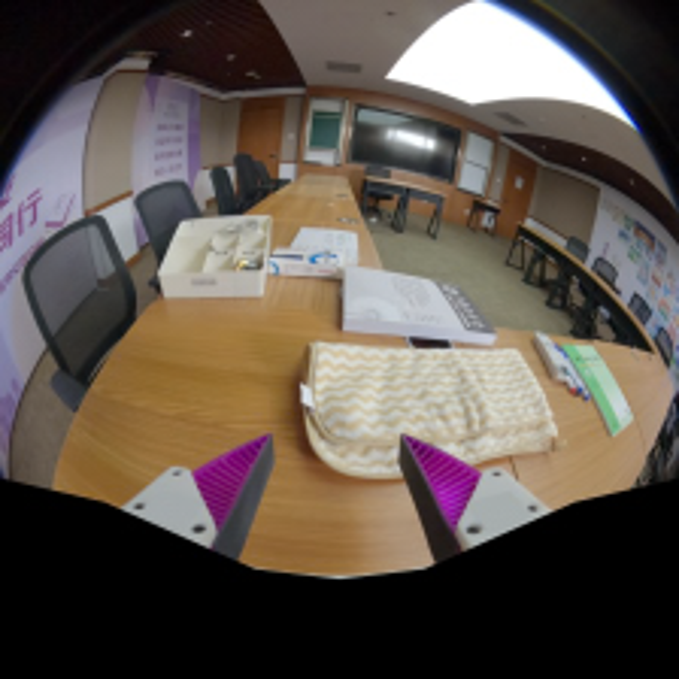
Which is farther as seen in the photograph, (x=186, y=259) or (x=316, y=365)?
(x=186, y=259)

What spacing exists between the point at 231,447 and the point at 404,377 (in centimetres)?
21.9

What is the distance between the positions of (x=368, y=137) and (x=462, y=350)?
18.045 ft

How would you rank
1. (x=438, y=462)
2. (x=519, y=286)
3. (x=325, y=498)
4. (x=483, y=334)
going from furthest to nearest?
(x=519, y=286) > (x=483, y=334) > (x=325, y=498) > (x=438, y=462)

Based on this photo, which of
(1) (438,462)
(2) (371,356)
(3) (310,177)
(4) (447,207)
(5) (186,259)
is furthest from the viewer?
(4) (447,207)

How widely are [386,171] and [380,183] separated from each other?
1.083 meters

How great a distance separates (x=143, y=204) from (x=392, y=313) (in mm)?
1212

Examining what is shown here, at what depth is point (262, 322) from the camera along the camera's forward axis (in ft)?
1.362

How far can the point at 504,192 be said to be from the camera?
15.686 ft

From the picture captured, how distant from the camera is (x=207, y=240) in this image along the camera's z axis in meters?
0.495

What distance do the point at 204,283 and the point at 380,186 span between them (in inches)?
145.13

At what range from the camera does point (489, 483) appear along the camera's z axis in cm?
8.4

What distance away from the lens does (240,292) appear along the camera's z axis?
18.23 inches

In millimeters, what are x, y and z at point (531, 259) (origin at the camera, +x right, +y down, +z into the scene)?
(2721, -1124, 2891)

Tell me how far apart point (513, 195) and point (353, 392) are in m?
7.236

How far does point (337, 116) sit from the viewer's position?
150.36 inches

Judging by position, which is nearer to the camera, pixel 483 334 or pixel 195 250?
pixel 483 334

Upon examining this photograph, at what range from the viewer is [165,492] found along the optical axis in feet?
0.235

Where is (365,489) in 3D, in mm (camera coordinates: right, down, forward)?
(25, 147, 227)

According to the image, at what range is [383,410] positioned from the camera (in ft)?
0.909

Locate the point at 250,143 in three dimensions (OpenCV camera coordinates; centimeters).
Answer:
(-187.0, -404.9, 415.5)

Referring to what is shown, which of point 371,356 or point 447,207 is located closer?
point 371,356

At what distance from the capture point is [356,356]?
33.7 centimetres
